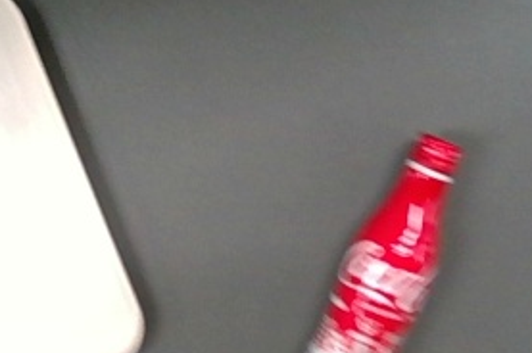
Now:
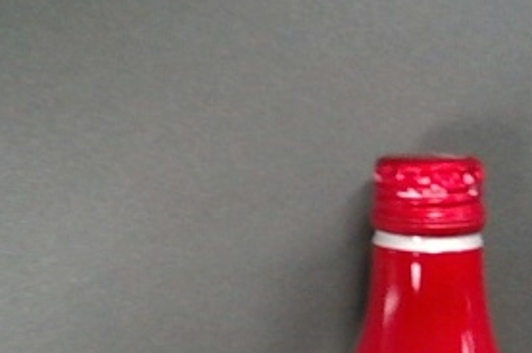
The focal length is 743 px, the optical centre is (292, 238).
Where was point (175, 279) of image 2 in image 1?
[312, 148]
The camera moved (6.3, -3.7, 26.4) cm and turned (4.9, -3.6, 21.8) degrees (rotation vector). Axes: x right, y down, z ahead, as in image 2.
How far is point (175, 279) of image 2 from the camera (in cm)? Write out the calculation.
Match in image 1: (312, 148)
Lens distortion: small
Without the rotation = (312, 148) rotated by (-4.9, 3.6, -21.8) degrees = (335, 201)
Shift in x = 335 - 175 = 160 px
Pixels from centre = 335 - 292 = 43 px
Depth = (focal length * move right - pixels from centre * move ahead) / shift = (743 * 6.3 - 43 * 26.4) / 160 = (4680.9 - 1135.2) / 160 = 3545.7 / 160 = 22.2 cm
